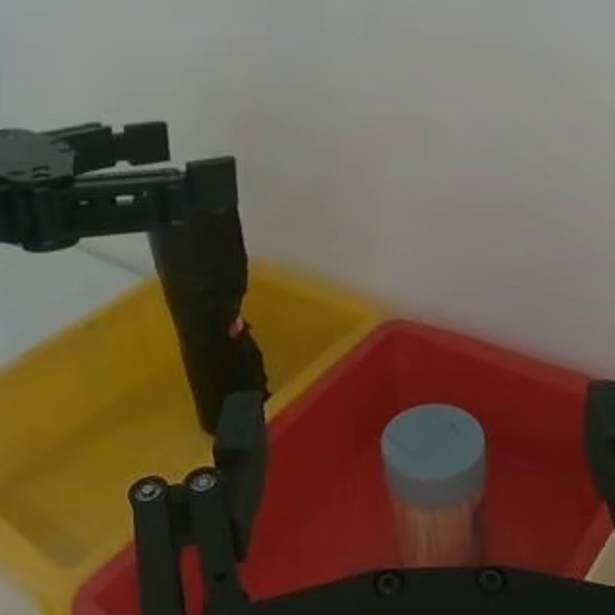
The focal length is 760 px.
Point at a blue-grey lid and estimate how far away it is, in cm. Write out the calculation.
Position in the image: (434, 441)
Opposite edges: (383, 455), (484, 455)
Apparent size = 484 - 383 = 101 px
True size ≈ 4.6 cm
Depth = focal length · true size / apparent size = 760 · 4.6 / 101 = 34.6 cm
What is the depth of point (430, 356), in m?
0.456
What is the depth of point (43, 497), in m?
0.459
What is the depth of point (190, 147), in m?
0.563
